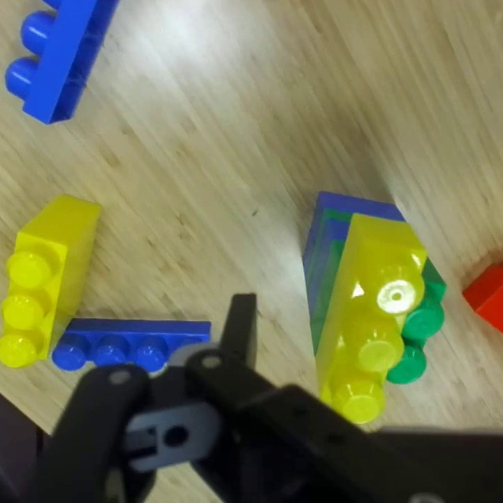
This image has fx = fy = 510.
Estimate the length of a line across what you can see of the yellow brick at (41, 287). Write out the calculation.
Actual span: about 12.4 cm
Opposite edges: (24, 365), (63, 195)
Span in pixels = sqrt((63 - 24)^2 + (365 - 195)^2) = 174 px
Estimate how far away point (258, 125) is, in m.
0.373
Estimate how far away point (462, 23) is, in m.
0.351
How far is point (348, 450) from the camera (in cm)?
8.1
